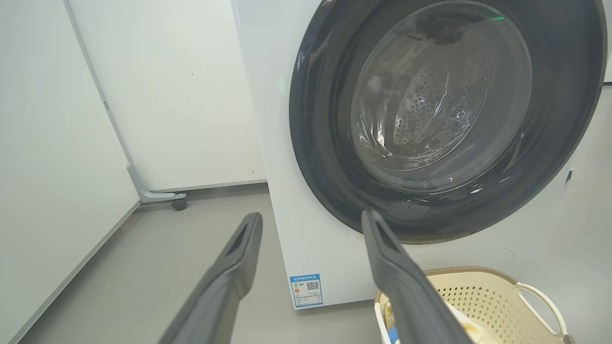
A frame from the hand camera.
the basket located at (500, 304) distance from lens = 0.49 meters.
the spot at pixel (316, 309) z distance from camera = 0.63 meters.
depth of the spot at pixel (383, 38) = 0.38 meters.
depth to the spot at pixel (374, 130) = 0.47 meters.
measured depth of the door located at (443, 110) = 0.48 meters.
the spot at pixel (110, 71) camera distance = 0.95 meters.
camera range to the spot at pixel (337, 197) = 0.45 meters.
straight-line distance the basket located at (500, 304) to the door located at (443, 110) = 0.41 meters.
